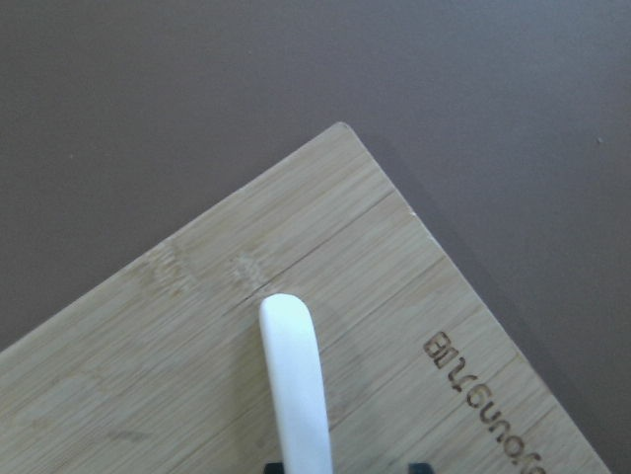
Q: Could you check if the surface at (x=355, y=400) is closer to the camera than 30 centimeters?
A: Yes.
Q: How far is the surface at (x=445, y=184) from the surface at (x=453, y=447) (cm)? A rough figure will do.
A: Estimated: 10 centimeters.
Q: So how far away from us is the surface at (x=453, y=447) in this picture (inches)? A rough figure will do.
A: Around 6 inches.
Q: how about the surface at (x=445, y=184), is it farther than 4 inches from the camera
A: Yes.
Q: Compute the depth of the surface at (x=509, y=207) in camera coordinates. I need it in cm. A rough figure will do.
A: Approximately 19 centimeters.
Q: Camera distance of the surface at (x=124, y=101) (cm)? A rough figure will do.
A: Roughly 18 centimeters.
